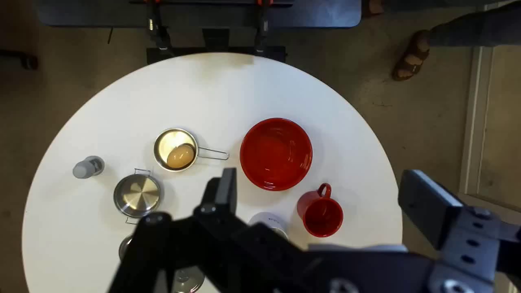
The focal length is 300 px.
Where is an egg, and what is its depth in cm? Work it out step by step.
Location: (181, 156)
Endpoints: (166, 164), (193, 150)
Span in pixels = sqrt((193 - 166)**2 + (164 - 150)**2) = 30 px
True span ~ 6.9 cm
Distance = focal length * true span / span in pixels = 300 * 6.9 / 30 = 69.0 cm
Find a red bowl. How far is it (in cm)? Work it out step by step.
Location: (275, 147)
Endpoints: (240, 154), (312, 154)
Span in pixels = 312 - 240 = 72 px
True span ~ 15.0 cm
Distance = focal length * true span / span in pixels = 300 * 15.0 / 72 = 62.5 cm
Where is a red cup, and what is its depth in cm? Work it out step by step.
Location: (319, 210)
Endpoints: (310, 191), (331, 234)
Span in pixels = sqrt((331 - 310)**2 + (234 - 191)**2) = 48 px
True span ~ 10.4 cm
Distance = focal length * true span / span in pixels = 300 * 10.4 / 48 = 65.0 cm
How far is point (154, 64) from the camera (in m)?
0.677
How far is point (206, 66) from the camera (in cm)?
68.9
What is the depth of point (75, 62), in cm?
139.1
